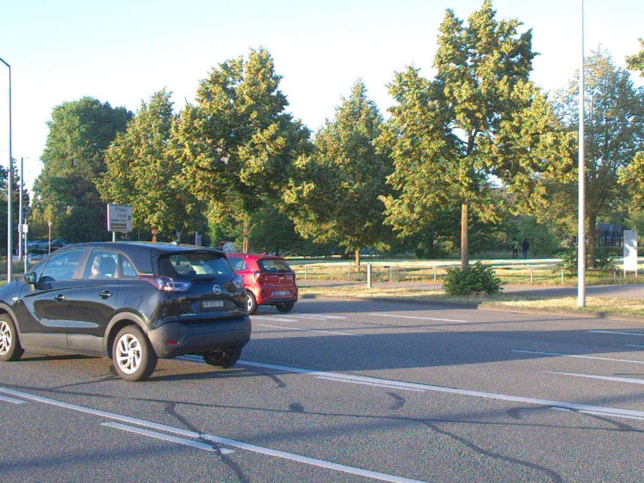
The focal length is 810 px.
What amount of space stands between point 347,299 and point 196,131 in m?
9.33

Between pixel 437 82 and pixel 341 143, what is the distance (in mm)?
12879

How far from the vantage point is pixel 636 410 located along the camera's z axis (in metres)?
8.15

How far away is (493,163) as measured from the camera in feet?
83.1

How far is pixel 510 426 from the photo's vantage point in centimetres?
717

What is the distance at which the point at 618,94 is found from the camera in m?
31.4

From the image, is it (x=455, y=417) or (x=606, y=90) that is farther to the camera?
(x=606, y=90)

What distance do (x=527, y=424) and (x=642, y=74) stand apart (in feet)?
53.7

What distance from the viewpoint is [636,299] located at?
2503cm

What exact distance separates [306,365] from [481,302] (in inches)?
536

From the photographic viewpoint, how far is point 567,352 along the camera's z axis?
42.3ft

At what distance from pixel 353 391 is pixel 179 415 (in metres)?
2.33

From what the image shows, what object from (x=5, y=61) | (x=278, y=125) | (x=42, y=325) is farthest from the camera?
(x=5, y=61)

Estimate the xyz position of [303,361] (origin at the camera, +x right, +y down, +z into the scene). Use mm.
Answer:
(-253, 1588, 11282)

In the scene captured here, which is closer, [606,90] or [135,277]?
[135,277]

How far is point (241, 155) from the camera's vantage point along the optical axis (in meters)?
31.6

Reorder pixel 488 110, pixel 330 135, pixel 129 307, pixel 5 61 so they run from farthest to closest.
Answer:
1. pixel 330 135
2. pixel 5 61
3. pixel 488 110
4. pixel 129 307

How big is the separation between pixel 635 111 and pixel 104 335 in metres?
28.2

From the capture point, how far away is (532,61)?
2764 centimetres

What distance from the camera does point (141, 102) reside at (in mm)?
44708

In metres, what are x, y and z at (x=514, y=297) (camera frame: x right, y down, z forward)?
(6.14, 1.69, 25.98)

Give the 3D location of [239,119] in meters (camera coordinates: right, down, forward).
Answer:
(-3.46, -4.84, 33.73)

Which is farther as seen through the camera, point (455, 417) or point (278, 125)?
point (278, 125)
